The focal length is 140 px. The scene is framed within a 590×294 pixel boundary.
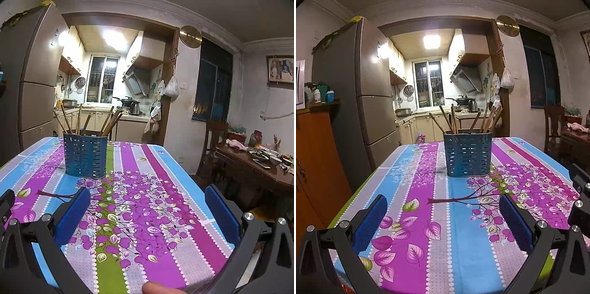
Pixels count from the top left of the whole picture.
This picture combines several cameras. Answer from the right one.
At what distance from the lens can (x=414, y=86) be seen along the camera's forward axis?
3.416m

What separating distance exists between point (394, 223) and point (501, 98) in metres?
1.715

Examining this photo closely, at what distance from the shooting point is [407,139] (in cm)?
222.4

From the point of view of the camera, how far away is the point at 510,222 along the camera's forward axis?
3.29 inches

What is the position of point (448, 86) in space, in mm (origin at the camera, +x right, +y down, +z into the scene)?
(161, -1626, 3480)

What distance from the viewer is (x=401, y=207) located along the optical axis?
0.322 metres

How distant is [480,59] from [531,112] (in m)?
1.115

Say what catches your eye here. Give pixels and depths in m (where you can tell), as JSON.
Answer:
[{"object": "striped floral cloth", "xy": [419, 203], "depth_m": 0.335}, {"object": "grey fridge", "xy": [365, 95], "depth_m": 0.818}, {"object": "blue perforated utensil holder", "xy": [467, 154], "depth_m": 0.417}, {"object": "orange cabinet", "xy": [296, 162]}]

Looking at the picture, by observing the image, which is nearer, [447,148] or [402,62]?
[447,148]

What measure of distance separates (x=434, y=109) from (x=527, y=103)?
2448 millimetres

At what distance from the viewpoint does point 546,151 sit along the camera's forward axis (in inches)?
65.19

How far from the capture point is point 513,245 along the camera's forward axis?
183 mm

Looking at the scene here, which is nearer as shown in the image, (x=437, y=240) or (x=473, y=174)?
(x=437, y=240)

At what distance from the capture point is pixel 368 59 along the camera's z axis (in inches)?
31.50

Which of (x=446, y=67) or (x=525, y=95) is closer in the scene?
(x=525, y=95)

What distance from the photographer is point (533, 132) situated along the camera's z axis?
5.323 feet

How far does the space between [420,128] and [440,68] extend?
1777mm

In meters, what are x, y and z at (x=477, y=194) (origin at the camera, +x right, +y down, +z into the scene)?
(0.093, 0.127, 0.347)
